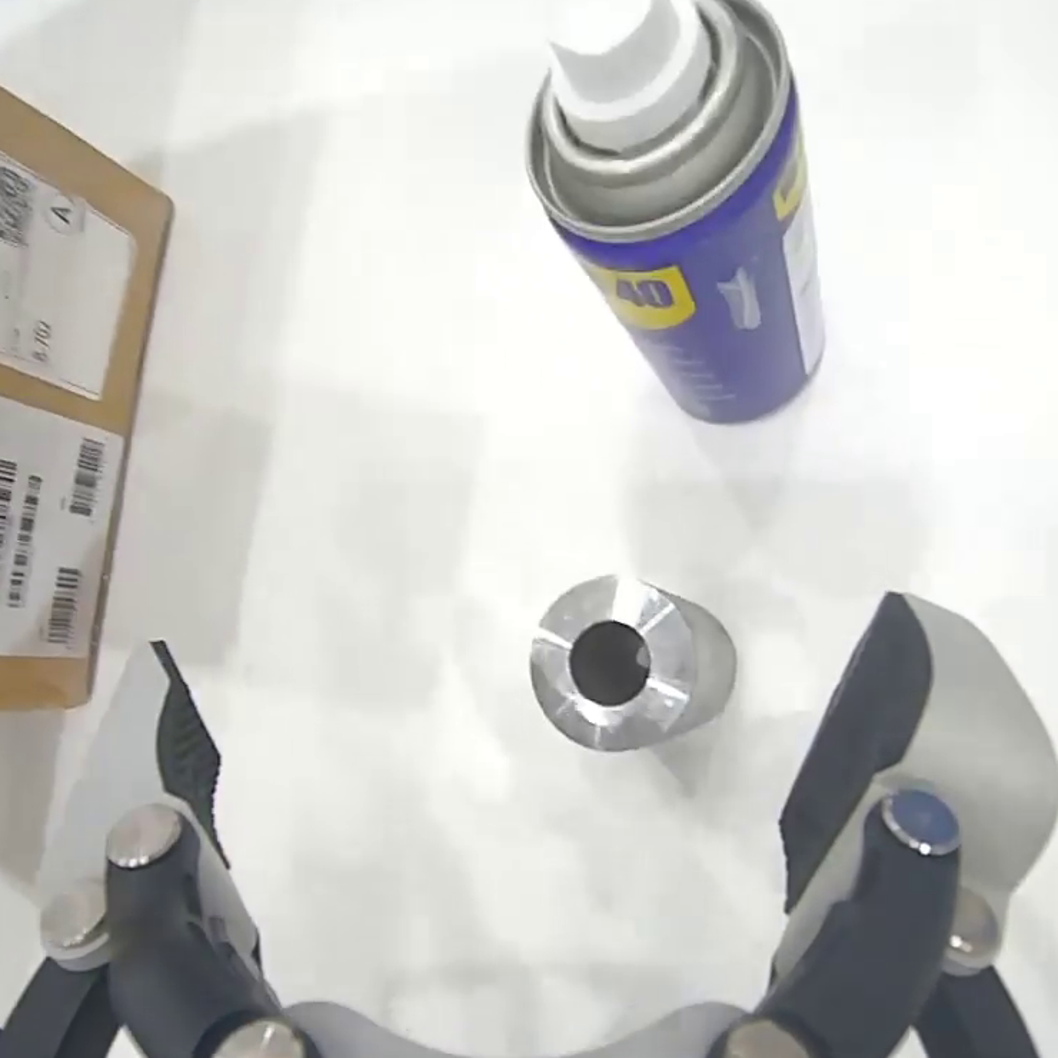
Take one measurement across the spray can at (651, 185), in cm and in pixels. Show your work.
Physical size ≈ 4.4 cm
Edges: (540, 199), (806, 167)
Size in the image = √((806 − 540)² + (199 − 167)²) = 268 px
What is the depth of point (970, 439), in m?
0.164
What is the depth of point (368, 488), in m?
0.243
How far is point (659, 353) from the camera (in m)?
0.153
